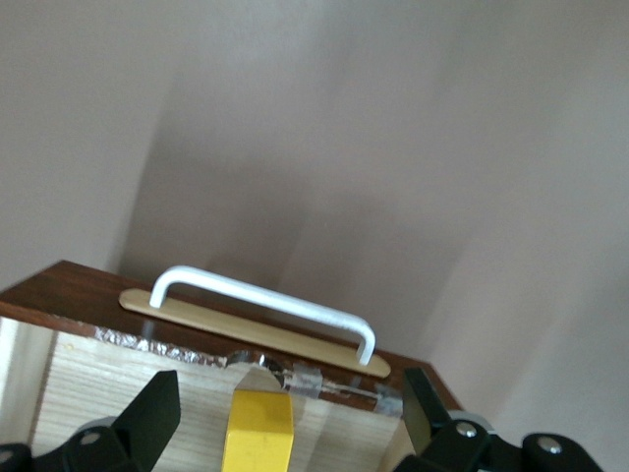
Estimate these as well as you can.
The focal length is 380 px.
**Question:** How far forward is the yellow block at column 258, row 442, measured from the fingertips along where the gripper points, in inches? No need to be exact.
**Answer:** 4

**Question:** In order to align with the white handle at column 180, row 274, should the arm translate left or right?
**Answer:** left

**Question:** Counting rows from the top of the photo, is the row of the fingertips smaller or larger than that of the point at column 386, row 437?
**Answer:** smaller

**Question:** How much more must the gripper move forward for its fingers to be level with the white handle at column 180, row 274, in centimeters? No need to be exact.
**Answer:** 10

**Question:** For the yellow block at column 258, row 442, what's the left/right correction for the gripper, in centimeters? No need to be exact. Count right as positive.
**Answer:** -3

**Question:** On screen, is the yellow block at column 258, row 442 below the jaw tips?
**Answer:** yes

